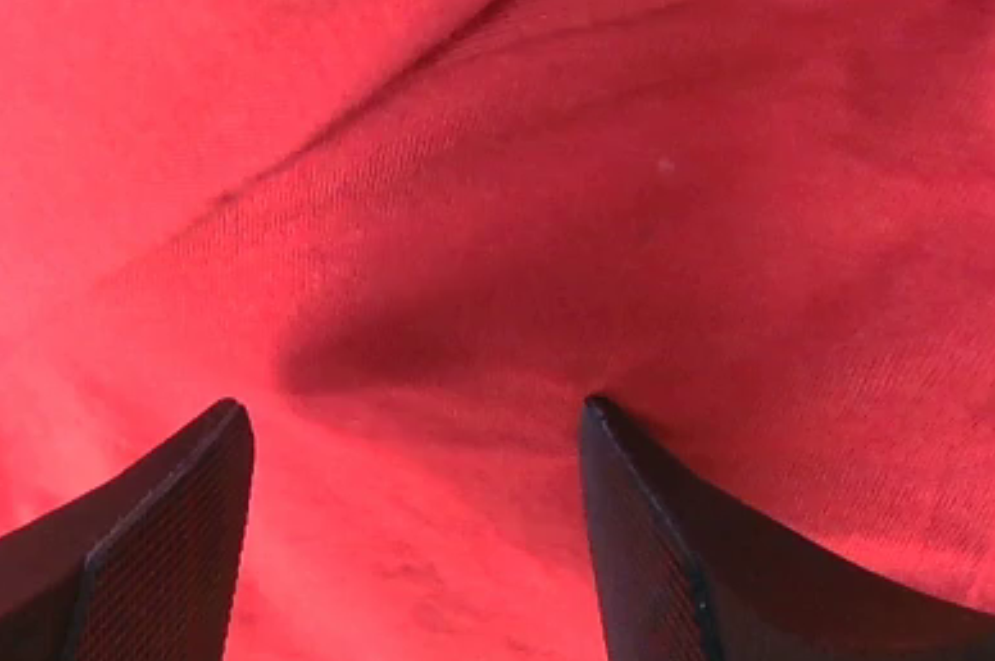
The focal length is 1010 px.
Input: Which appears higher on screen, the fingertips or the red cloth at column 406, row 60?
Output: the red cloth at column 406, row 60
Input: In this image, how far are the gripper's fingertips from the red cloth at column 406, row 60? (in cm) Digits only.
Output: 5.3
